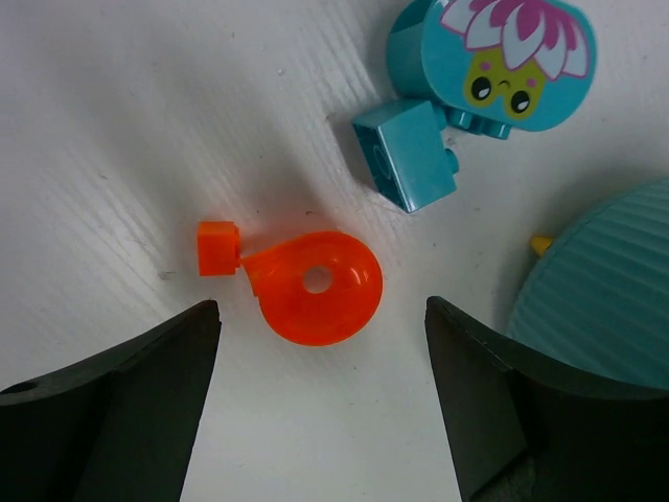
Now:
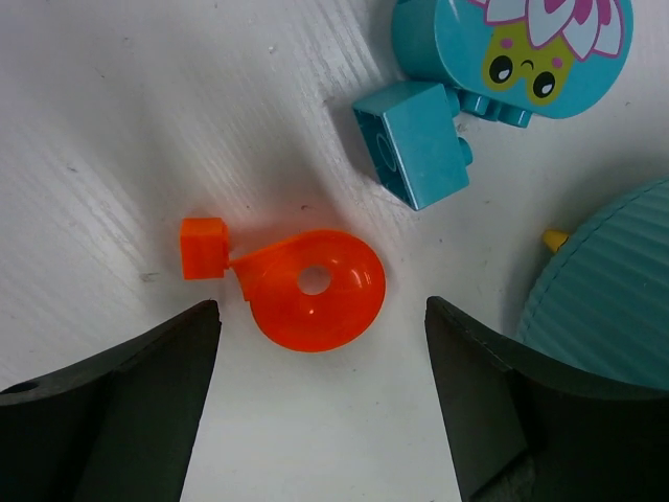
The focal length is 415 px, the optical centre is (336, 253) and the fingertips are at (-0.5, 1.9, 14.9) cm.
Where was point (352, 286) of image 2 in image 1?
[352, 284]
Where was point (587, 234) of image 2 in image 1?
[569, 237]
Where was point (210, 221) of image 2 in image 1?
[224, 224]
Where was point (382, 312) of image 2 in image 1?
[379, 309]
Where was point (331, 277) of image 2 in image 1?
[333, 276]
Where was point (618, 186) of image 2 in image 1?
[597, 193]
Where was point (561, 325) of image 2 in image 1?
[546, 321]
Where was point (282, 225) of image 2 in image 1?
[288, 228]
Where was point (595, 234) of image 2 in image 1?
[576, 238]
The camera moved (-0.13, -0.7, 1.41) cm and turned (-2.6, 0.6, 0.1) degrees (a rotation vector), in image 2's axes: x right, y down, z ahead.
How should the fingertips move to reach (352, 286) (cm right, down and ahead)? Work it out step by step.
Match in image 1: (352, 284)
Lens distortion: small
Without the rotation = (352, 284) rotated by (2.6, -0.6, -0.1) degrees = (348, 265)
Shift in y = 265 - 286 = -21 px
Pixels from centre = 265 - 253 = 12 px
Depth = (focal length * move down - pixels from centre * move ahead) / shift = (415 * (-0.7) - 12 * 1.41) / (-21) = (-290.5 - 16.92) / (-21) = -307.42 / (-21) = 14.6 cm
Right of the camera = (x - centre x) * depth / focal length = (352 - 336) * 14.6 / 415 = 0.6 cm
Down from the camera = (y - centre y) * depth / focal length = (286 - 253) * 14.6 / 415 = 1.2 cm
Offset = (right, down, depth) - fingertips = (0.6, 1.2, 14.6) - (-0.5, 1.9, 14.9) = (1.1, -0.7, -0.3) cm
Would closing now pinch that exact spot? yes
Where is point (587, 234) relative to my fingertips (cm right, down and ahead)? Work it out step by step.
Match in image 1: (569, 237)
Lens distortion: small
Without the rotation = (569, 237) rotated by (2.6, -0.6, -0.1) degrees = (564, 218)
Shift in x = 564 - 587 = -23 px
Pixels from centre = 564 - 336 = 228 px
Depth = (focal length * move right - pixels from centre * move ahead) / shift = (415 * (-0.13) - 228 * 1.41) / (-23) = (-53.95 - 321.48) / (-23) = -375.43 / (-23) = 16.3 cm
Right of the camera: about 10.0 cm
Down from the camera: about -0.8 cm
Offset = (right, down, depth) - fingertips = (10.0, -0.8, 16.3) - (-0.5, 1.9, 14.9) = (10.5, -2.7, 1.4) cm
Would closing now pinch that exact spot? no
